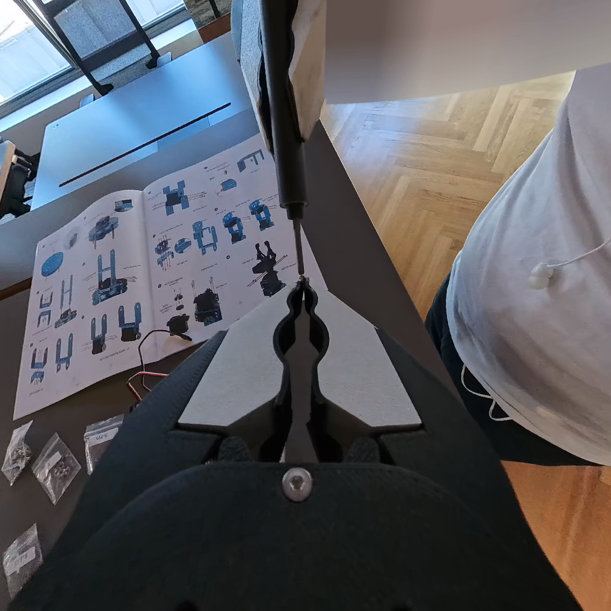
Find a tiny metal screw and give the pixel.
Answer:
[303, 279]

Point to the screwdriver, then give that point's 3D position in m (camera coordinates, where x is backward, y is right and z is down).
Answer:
(286, 149), at (-0.129, -0.010, -0.079)

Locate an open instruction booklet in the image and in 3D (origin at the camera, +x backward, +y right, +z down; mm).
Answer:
(132,281), at (-333, -225, -32)

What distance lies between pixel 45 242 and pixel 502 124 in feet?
7.038

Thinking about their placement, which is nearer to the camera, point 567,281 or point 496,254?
point 567,281

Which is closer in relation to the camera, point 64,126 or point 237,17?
point 237,17

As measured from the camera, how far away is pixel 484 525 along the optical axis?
0.047 metres

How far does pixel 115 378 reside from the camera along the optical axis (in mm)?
298

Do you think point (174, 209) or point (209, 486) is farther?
point (174, 209)

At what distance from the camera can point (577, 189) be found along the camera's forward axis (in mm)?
192

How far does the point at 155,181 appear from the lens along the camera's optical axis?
403mm

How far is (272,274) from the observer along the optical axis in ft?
0.976

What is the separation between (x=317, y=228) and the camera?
30.5cm

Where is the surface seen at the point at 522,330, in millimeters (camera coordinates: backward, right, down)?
(-250, 212, 24)

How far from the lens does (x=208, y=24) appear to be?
1.908 metres

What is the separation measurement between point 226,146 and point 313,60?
0.331 meters

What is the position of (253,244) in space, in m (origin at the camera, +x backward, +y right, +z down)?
(-0.319, -0.065, -0.076)

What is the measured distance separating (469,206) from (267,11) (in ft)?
5.177

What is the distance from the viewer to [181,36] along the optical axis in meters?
2.145

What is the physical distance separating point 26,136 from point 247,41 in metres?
3.721
